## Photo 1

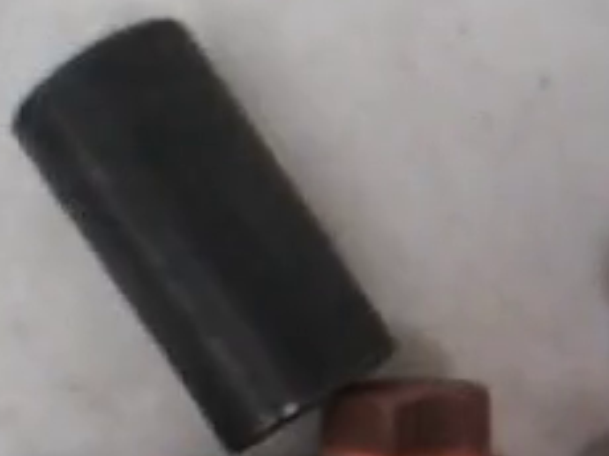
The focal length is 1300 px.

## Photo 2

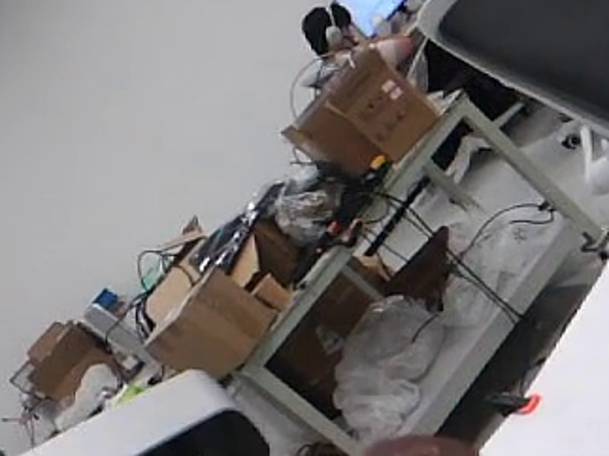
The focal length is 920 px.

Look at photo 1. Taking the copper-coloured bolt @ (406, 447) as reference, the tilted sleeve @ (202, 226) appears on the left side in the photo.
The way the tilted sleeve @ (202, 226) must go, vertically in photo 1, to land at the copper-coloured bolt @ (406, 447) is down.
